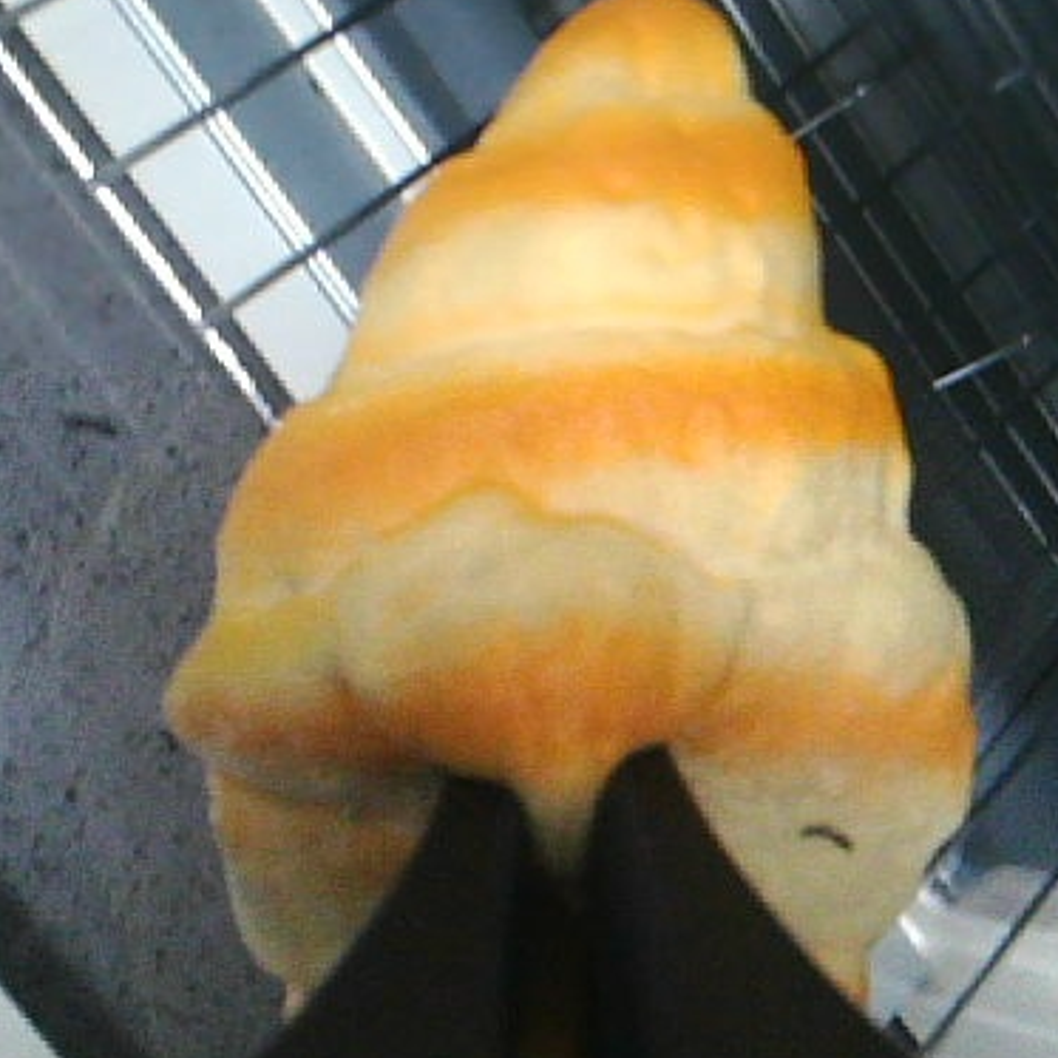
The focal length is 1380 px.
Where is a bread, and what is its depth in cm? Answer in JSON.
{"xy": [580, 520], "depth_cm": 11.0}
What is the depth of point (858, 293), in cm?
31.5
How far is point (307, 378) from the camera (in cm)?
23.4
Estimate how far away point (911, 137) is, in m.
0.329
